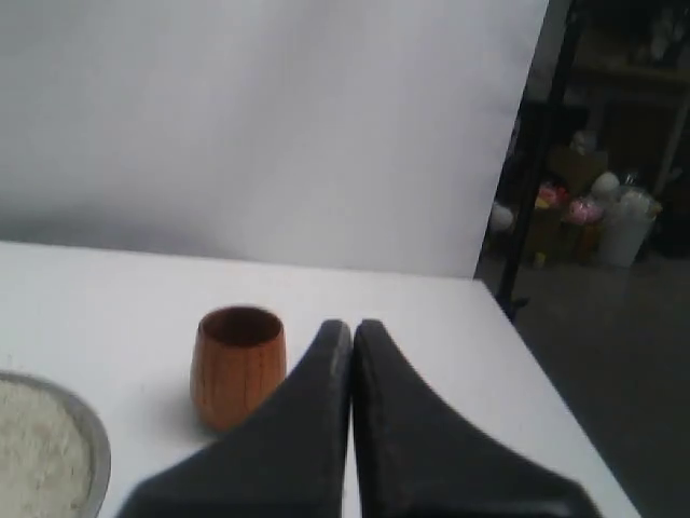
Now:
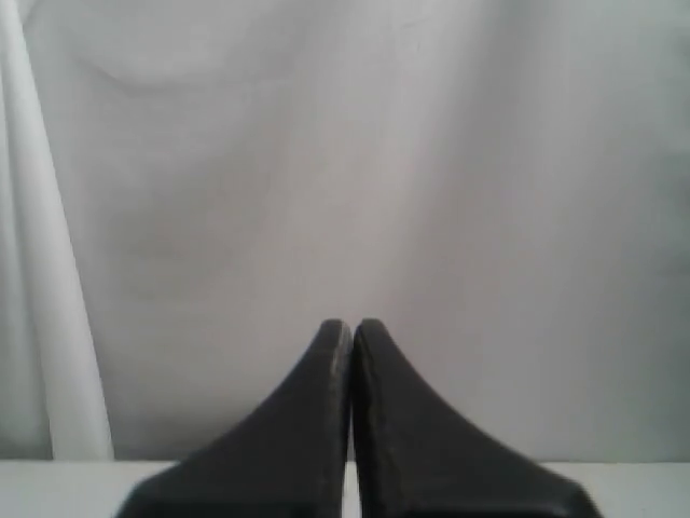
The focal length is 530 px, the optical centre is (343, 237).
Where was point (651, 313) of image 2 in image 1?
[455, 148]
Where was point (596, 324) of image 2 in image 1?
[412, 151]
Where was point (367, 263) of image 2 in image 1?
[220, 56]
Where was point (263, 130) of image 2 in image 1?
out of view
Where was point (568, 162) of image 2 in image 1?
out of view
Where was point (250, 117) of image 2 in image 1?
out of view
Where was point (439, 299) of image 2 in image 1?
[284, 106]
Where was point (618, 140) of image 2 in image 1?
out of view
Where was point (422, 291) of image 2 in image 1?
[269, 95]
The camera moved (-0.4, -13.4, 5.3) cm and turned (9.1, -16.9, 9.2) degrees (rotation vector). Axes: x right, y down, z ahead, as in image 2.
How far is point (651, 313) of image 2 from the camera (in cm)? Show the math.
Match in image 1: (455, 148)
Lens distortion: small
With the camera's turn undone = (455, 148) rotated by (-9.1, 16.9, -9.2) degrees = (619, 197)
Disparity in y = 197 - 313 = -116 px
Pixels from centre = 197 - 237 = -40 px
Depth = (focal length * move down - pixels from centre * move ahead) / disparity = (530 * (-13.4) - (-40) * 5.3) / (-116) = (-7102 - (-212)) / (-116) = -6890 / (-116) = 59.4 cm
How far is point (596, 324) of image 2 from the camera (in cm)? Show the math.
Match in image 1: (412, 151)
Lens distortion: small
With the camera's turn undone = (412, 151) rotated by (-9.1, 16.9, -9.2) degrees = (570, 209)
Disparity in y = 209 - 324 = -115 px
Pixels from centre = 209 - 237 = -28 px
Depth = (focal length * move down - pixels from centre * move ahead) / disparity = (530 * (-13.4) - (-28) * 5.3) / (-115) = (-7102 - (-148.4)) / (-115) = -6953.6 / (-115) = 60.5 cm
